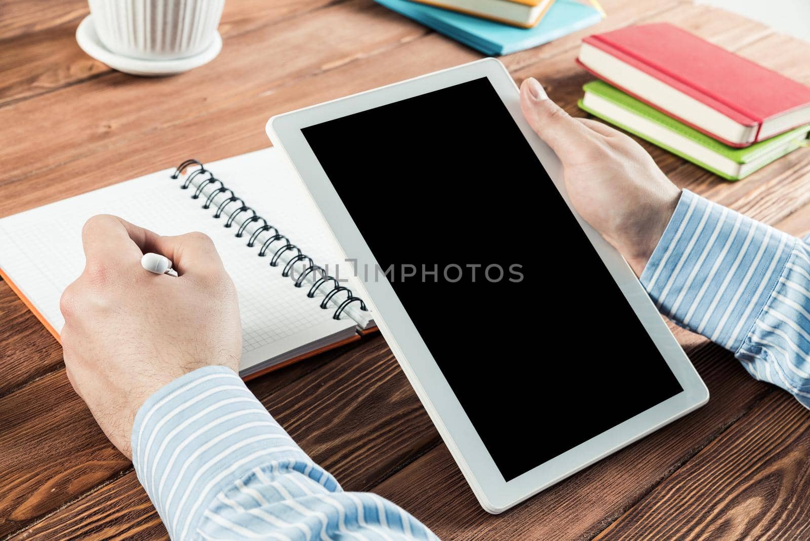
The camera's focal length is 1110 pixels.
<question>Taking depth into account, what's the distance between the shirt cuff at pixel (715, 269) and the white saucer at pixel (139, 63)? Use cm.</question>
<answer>About 49 cm.</answer>
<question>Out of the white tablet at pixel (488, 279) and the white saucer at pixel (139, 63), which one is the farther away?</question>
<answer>The white saucer.</answer>
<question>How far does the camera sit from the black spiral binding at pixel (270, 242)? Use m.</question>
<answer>It's about 0.72 m away.</answer>
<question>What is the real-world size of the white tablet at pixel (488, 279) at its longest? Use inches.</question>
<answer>Looks like 10 in.</answer>
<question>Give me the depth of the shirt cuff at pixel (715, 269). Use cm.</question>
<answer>It's roughly 71 cm from the lens.</answer>
